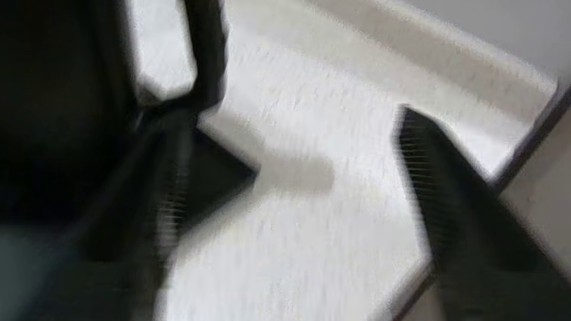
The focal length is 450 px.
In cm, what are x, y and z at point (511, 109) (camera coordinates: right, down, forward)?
(19.5, -4.5, 40.2)

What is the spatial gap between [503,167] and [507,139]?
2.7 centimetres

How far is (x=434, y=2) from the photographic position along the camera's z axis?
1.483 feet

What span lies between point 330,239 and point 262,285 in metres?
0.056

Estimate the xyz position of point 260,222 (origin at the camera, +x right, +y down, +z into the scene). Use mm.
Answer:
(-18, 40, 298)

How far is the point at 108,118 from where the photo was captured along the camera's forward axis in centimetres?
26.1

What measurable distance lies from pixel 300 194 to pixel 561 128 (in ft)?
0.876

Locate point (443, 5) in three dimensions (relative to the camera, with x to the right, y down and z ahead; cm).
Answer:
(15.4, -15.3, 44.6)

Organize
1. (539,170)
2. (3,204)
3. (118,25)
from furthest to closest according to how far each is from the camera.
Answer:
(539,170)
(3,204)
(118,25)

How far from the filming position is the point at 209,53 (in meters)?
0.242

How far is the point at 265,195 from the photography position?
31.2 cm

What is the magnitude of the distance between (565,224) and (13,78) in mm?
485

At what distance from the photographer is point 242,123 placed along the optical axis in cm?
35.0

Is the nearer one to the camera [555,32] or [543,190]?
[555,32]

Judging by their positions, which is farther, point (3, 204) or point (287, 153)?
point (287, 153)

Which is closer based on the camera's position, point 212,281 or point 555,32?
point 212,281

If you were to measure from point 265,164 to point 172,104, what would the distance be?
0.084 meters

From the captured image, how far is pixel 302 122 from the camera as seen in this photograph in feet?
1.199

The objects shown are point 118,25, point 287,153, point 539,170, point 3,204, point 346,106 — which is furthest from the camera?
point 539,170

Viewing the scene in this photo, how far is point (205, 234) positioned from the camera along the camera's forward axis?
0.285 metres

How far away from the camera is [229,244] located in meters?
0.283

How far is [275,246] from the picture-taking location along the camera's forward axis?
288 mm

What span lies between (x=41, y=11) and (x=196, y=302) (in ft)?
0.564
